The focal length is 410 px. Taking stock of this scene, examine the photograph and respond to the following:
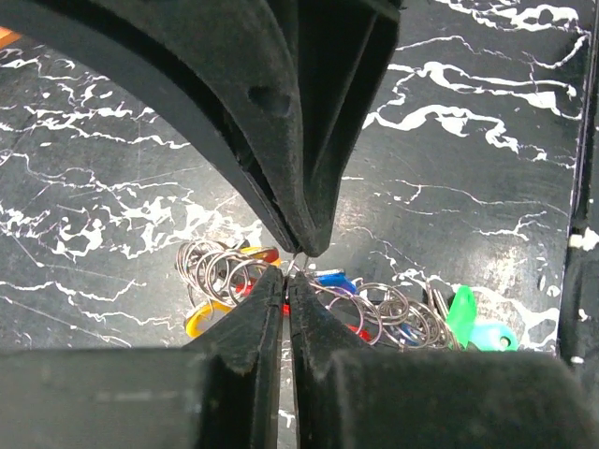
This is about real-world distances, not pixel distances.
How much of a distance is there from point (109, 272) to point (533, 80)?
0.34 metres

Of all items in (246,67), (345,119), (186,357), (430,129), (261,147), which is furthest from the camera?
(430,129)

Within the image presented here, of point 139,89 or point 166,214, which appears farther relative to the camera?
point 166,214

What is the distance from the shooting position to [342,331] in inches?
3.42

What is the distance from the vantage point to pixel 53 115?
0.37m

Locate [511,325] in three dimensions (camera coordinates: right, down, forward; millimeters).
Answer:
(121, 58, 230)

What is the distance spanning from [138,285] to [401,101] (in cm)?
23.3

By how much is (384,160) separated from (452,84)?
80mm

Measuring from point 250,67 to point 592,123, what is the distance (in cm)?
29.1

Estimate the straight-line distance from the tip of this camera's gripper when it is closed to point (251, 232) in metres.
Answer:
0.14

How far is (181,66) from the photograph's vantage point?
75 mm

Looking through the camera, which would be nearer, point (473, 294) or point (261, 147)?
point (261, 147)

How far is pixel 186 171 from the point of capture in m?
0.31

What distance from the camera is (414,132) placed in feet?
0.95

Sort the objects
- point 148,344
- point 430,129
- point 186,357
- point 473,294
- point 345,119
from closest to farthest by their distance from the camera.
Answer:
point 186,357 < point 345,119 < point 473,294 < point 148,344 < point 430,129

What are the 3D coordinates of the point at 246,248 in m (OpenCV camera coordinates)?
(-0.036, 0.016, 0.273)

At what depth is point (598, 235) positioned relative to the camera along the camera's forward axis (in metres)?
0.24

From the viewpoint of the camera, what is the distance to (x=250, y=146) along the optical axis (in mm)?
94

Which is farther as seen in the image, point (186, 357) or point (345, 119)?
point (345, 119)

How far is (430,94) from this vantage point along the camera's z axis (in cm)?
30.0

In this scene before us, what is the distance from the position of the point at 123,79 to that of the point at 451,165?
239mm

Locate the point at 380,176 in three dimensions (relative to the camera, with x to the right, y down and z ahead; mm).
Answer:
(56, -33, 282)

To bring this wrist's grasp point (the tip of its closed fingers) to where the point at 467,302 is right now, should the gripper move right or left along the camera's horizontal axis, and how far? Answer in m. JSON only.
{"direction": "right", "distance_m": 0.101}

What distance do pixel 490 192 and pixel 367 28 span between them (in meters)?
0.20

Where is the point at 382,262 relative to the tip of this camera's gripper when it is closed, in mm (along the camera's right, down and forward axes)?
(58, 5, 109)

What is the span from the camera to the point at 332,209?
13.8 centimetres

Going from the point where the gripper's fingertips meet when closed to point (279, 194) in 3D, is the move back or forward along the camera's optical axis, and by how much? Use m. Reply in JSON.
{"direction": "back", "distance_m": 0.040}
